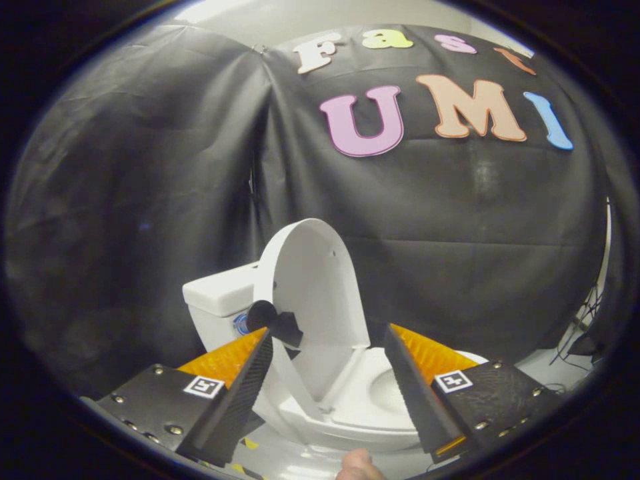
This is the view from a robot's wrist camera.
### Tell me the distance from the camera to the tank at 219,300. Measure in millimeters.
265 mm

### Depth to the toilet at 357,407, please. Measure in millimeters.
339 mm

### The spot at pixel 357,267 — depth? Measure in millimeters.
785 mm

### does the spot at pixel 434,97 sit further than 260 mm away from the lens
yep

### What is the direct line distance between the toilet at 357,407 and the tank at 219,300? Measure in millimeters.
400 mm

